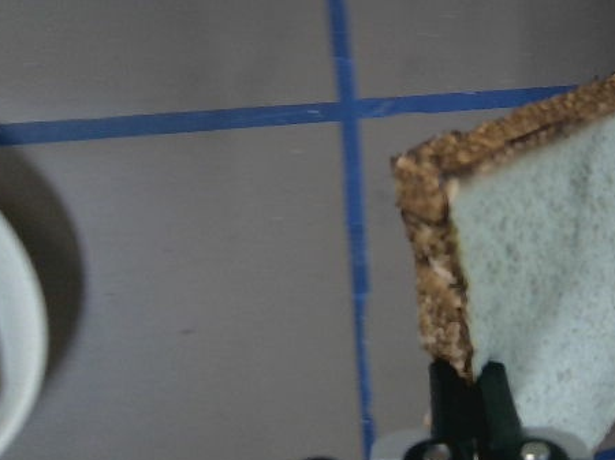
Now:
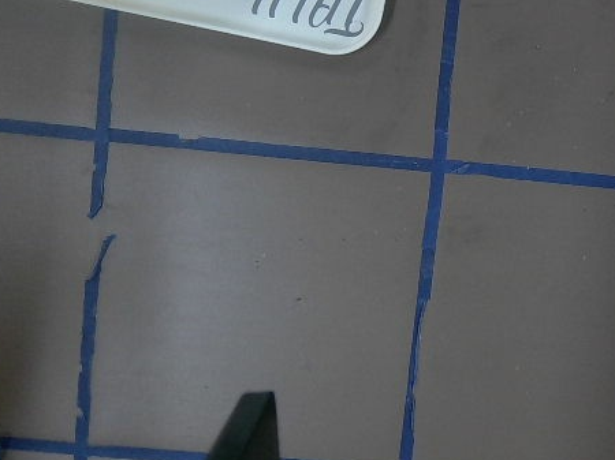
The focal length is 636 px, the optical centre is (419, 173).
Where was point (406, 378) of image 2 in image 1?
[352, 397]
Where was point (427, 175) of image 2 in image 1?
[334, 126]
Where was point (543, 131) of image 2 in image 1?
[483, 39]
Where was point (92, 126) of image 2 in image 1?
out of view
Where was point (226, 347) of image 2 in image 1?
[88, 420]
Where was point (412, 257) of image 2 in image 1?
[332, 242]
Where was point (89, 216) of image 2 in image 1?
out of view
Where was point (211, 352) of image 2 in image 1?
[67, 433]
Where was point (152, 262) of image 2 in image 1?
out of view
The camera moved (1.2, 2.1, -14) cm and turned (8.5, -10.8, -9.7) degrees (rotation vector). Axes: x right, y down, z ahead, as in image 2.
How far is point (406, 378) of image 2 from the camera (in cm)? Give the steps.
In image 1: (352, 397)
Lens distortion: small
With the camera's turn undone = (352, 397) rotated by (-8.5, 10.8, 9.7) degrees = (424, 502)
Shift in y = 502 - 378 = 124 px
Pixels from centre = 502 - 173 = 329 px
Depth = (focal length * move down - pixels from centre * move ahead) / shift = (636 * 2.1 - 329 * (-14)) / 124 = (1335.6 - (-4606)) / 124 = 5941.6 / 124 = 47.9 cm
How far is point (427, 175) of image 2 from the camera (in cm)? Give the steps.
In image 1: (334, 126)
Lens distortion: small
With the camera's turn undone = (334, 126) rotated by (-8.5, 10.8, 9.7) degrees = (455, 217)
Shift in y = 217 - 175 = 42 px
Pixels from centre = 217 - 173 = 44 px
Depth = (focal length * move down - pixels from centre * move ahead) / shift = (636 * 2.1 - 44 * (-14)) / 42 = (1335.6 - (-616)) / 42 = 1951.6 / 42 = 46.5 cm
